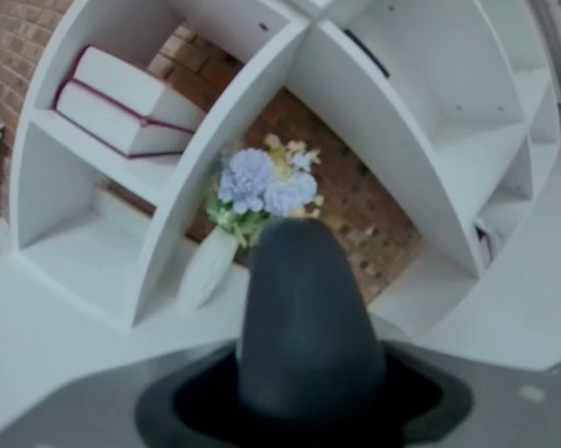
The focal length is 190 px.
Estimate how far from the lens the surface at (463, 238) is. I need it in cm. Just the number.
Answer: 29.1
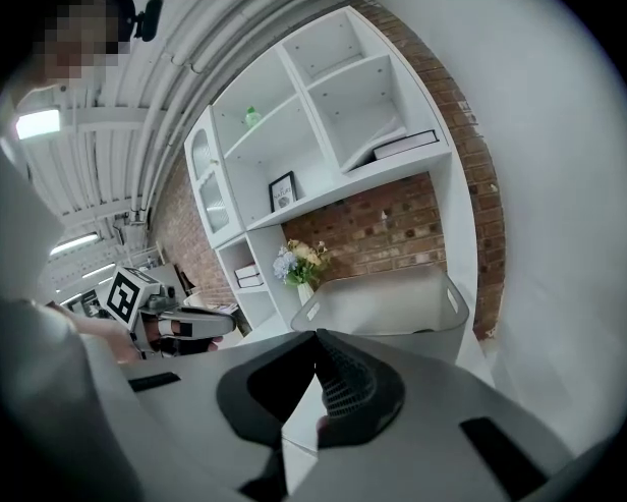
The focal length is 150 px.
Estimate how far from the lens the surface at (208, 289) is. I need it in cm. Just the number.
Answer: 162.5
